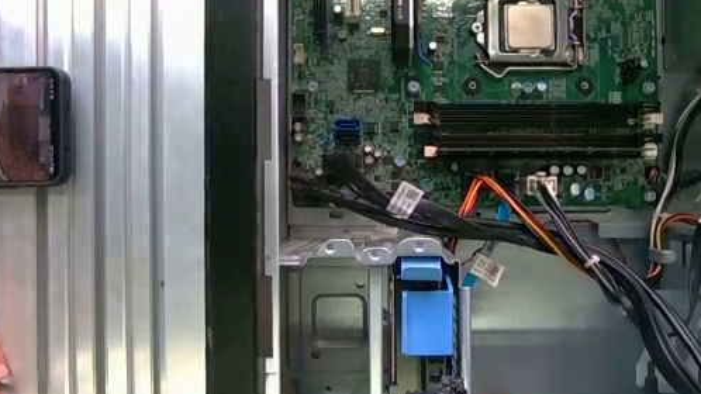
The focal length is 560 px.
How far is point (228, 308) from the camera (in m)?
0.208
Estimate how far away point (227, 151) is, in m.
0.208
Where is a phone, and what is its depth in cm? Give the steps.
Location: (7, 113)
Endpoints: (7, 68), (9, 186)
Span in pixels = sqrt((9 - 7)^2 + (186 - 68)^2) = 118 px
Actual span: about 7.9 cm
Distance = focal length * actual span / span in pixels = 560 * 7.9 / 118 = 37.5 cm
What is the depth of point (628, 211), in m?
0.380
